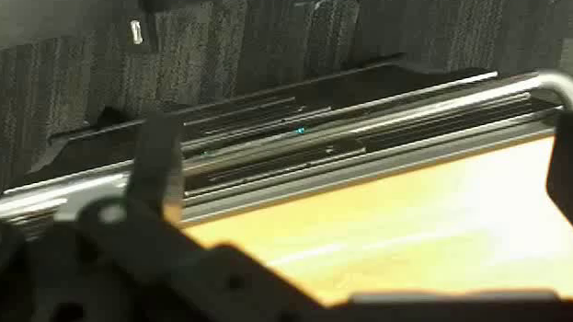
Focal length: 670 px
is the point at [309, 320] further away than 20 centimetres from cam
Answer yes or no.
Answer: no
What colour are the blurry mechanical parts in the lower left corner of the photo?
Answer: Black
Find which of the point at [377, 263] and the point at [114, 103] lies farther from the camera.
Answer: the point at [114, 103]
Estimate the distance from the camera to the spot at [350, 130].
Answer: 67.8 centimetres
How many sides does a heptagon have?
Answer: Seven sides
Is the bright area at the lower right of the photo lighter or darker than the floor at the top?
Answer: Lighter
depth from camera for the point at [20, 321]
Answer: 10.6 centimetres
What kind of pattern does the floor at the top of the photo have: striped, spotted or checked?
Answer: Striped
